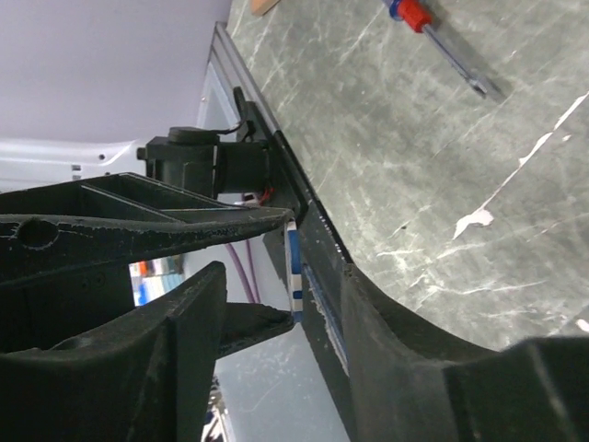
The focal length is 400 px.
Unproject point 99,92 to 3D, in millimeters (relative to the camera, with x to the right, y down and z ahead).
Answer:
(-322, -212, 658)

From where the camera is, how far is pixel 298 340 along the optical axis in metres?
0.47

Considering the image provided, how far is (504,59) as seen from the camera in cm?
23.0

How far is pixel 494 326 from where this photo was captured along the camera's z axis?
0.25 m

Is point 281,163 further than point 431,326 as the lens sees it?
Yes

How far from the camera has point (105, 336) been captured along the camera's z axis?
0.254 feet

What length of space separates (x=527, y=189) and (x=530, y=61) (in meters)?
0.07

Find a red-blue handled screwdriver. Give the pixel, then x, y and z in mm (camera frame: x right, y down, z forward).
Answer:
(439, 41), at (96, -118, 261)

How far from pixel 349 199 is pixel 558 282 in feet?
0.62

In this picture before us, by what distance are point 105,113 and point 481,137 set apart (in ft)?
2.11

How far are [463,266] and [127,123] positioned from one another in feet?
2.13

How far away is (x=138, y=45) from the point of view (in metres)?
0.62

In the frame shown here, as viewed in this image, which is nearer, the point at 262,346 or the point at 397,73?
the point at 397,73

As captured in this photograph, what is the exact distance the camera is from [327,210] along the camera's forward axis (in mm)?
402

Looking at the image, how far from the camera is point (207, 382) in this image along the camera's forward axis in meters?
0.12

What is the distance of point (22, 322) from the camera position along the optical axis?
0.435 feet

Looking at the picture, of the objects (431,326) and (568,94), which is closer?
(431,326)

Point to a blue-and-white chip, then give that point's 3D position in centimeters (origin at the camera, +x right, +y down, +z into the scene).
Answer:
[294, 267], at (0.0, 1.6, 13.7)

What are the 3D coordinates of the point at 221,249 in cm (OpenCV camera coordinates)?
(-12.6, 4.8, 69.1)
